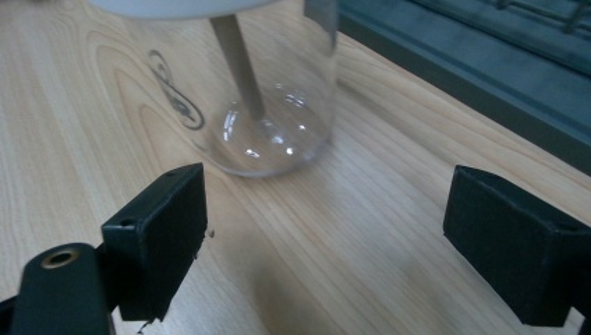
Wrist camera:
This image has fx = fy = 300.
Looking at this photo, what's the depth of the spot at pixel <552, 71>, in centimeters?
about 14.3 cm
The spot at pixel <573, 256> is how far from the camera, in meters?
about 0.061 m
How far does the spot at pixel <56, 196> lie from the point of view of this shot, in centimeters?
about 15.3 cm
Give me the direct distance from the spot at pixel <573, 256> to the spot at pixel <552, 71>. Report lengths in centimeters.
about 12.4 cm
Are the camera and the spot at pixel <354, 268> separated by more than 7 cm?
yes
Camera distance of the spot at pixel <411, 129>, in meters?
about 0.157 m
